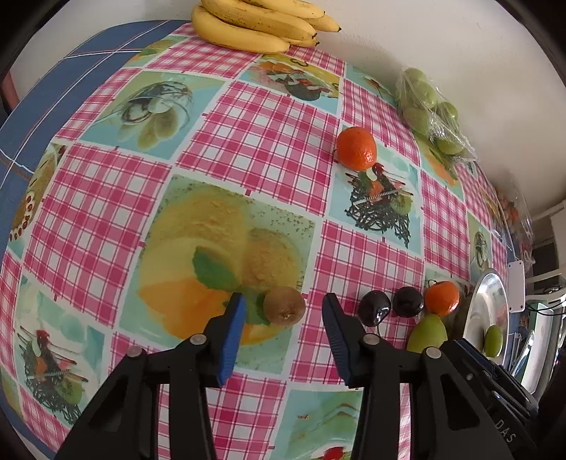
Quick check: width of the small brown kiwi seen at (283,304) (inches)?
About 1 inch
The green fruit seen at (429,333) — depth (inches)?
About 6 inches
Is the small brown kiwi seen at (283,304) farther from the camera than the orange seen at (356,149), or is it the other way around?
The orange
